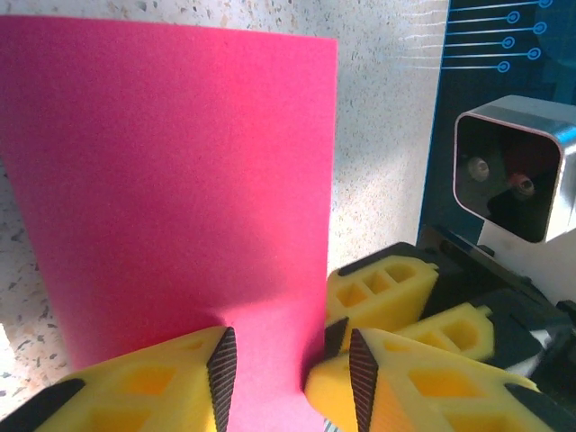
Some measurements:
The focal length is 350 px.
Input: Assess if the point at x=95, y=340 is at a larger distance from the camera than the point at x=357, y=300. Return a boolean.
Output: False
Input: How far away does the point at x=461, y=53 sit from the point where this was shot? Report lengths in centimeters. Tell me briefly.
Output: Approximately 61 cm.
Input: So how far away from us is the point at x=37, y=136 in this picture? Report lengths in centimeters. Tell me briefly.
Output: The point at x=37, y=136 sits about 7 cm away.
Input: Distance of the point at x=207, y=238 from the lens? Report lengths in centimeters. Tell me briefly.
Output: The depth is 9 cm.
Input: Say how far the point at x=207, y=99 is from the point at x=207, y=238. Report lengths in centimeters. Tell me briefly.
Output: My estimate is 3 cm.
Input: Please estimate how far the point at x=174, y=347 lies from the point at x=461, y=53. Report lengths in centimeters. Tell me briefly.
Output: Around 70 cm, point to point.
